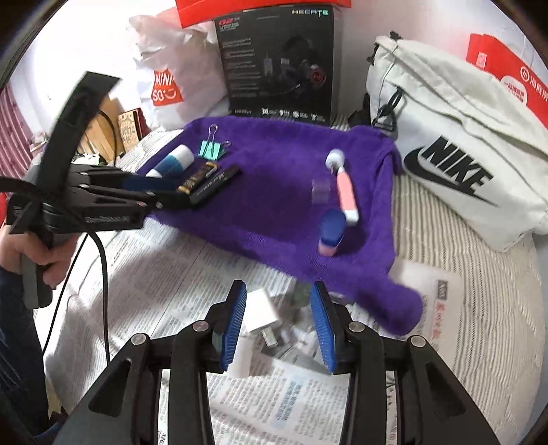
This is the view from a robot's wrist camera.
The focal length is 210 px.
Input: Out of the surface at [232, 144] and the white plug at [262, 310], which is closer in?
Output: The white plug at [262, 310]
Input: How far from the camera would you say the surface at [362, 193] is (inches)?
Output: 9.3 inches
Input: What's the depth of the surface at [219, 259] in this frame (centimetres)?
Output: 20.3 centimetres
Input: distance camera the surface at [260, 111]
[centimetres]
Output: 36.9 centimetres
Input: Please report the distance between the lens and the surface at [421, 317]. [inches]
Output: 5.8 inches
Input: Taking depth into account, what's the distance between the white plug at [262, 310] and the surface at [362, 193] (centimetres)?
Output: 17.7 centimetres
